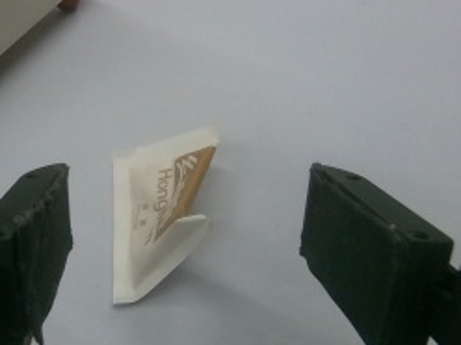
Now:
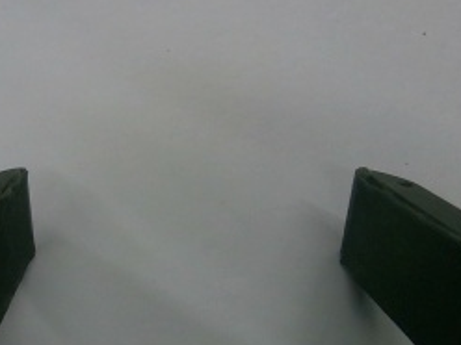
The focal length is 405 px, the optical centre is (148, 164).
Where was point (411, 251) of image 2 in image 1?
on the gripper
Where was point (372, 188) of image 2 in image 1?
on the gripper
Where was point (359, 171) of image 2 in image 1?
on the gripper
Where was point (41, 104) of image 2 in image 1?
out of view
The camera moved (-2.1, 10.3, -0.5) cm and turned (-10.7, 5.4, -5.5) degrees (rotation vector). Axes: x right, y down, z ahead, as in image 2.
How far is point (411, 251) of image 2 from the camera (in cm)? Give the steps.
In image 1: it moves with the camera, so can't triangulate
Estimated depth ≈ 7.2 cm
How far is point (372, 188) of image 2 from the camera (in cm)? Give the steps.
In image 1: it moves with the camera, so can't triangulate
Estimated depth ≈ 8.1 cm
